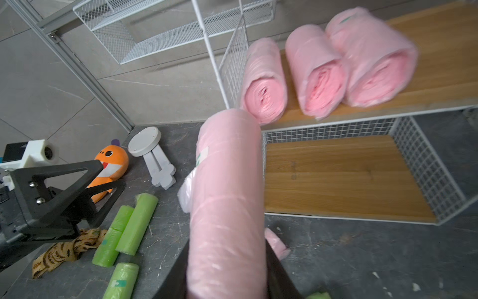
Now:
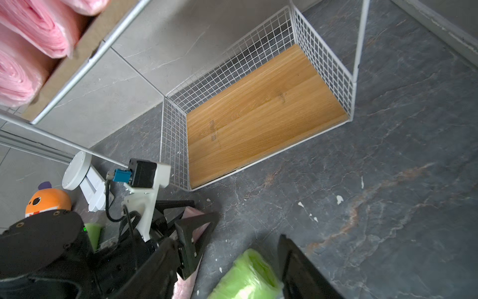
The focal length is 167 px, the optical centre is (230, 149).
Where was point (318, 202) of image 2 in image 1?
[393, 280]
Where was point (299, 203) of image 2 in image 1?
[374, 273]
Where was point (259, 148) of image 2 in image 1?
[341, 207]
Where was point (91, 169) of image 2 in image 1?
[158, 147]
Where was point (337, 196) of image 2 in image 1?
[414, 284]
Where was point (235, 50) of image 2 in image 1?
hidden
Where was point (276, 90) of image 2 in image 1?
[364, 165]
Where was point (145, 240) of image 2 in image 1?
hidden
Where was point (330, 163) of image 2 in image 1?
[410, 252]
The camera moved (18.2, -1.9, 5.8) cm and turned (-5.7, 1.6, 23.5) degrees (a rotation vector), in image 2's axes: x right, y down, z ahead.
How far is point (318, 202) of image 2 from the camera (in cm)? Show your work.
Match in image 1: (393, 280)
Lens distortion: small, but non-square pixels can throw off triangulation
Estimated depth ~ 22.7 cm
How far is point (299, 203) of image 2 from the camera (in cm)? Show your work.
Match in image 1: (374, 273)
Lens distortion: small, but non-square pixels can throw off triangulation
Estimated depth ~ 23.7 cm
